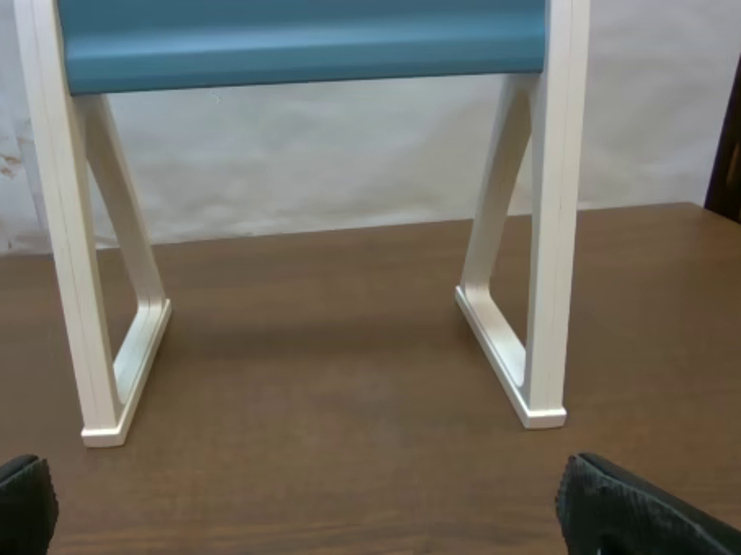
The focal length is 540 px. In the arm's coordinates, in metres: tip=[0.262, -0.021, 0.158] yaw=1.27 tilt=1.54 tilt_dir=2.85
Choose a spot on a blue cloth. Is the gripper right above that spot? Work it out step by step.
Blue cloth: pixel (142, 43)
Where the gripper would land: below the image
Error right in the image: about -0.091 m
Error up in the image: about 0.241 m
Image right, in the arm's axes = (cos(yaw), sin(yaw)) = (cos(1.27), sin(1.27)) = (0.296, 0.955)
Image up, in the arm's axes = (-sin(yaw), cos(yaw)) = (-0.955, 0.296)
Move = error right * image right + error up * image up = -0.091 * (0.296, 0.955) + 0.241 * (-0.955, 0.296) = (-0.257, -0.016) m
New position = tip + move = (0.262, -0.021) + (-0.257, -0.016) = (0.005, -0.037) m
Distance to move = sqrt((-0.257)^2 + (-0.016)^2) = 0.257 m
Lined up (within 0.02 m)? 0.257 >= 0.02, so no
